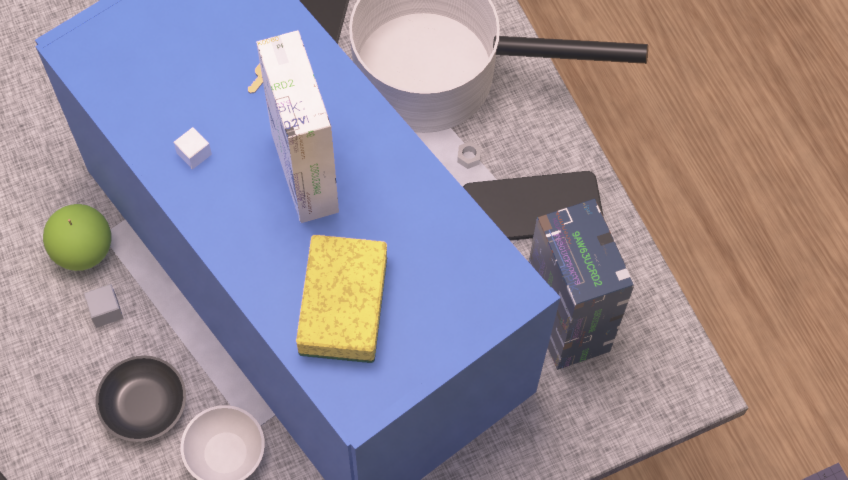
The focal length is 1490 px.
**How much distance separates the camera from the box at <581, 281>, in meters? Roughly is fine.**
1.5 m

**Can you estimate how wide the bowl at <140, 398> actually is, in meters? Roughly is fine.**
0.1 m

